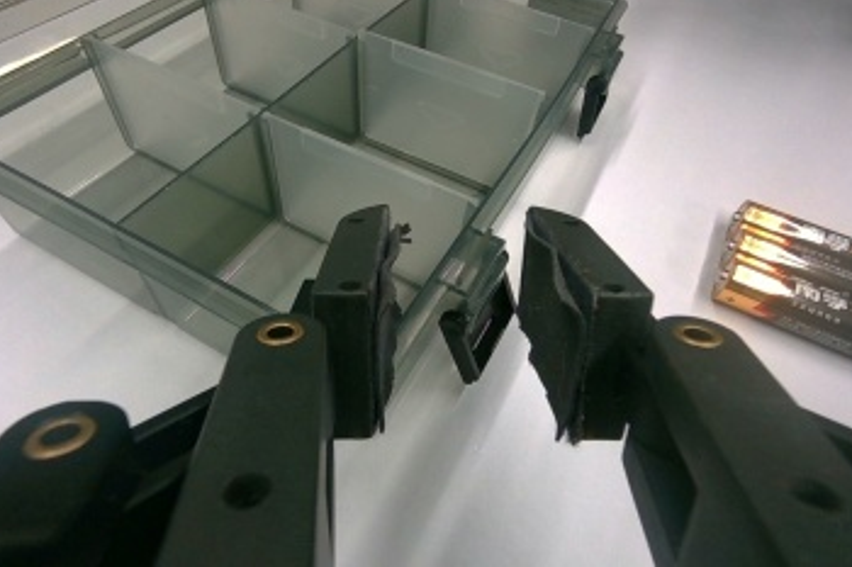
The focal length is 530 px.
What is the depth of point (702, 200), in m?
0.196
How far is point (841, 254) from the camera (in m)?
0.161
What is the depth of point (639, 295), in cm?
7.4
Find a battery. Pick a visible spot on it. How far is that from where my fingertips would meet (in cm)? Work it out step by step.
Where the fingertips would meet: at (468, 284), depth ≈ 11.2 cm
Battery: at (802, 305), depth ≈ 15.0 cm
Ahead = object depth - fingertip depth = 15.0 - 11.2 = 3.8 cm
Right of the fingertips ≈ 9.9 cm
Down from the fingertips ≈ 0.7 cm
Total distance = √(ahead² + right² + down²) = √(3.8² + 9.9² + 0.7²) = 10.6 cm
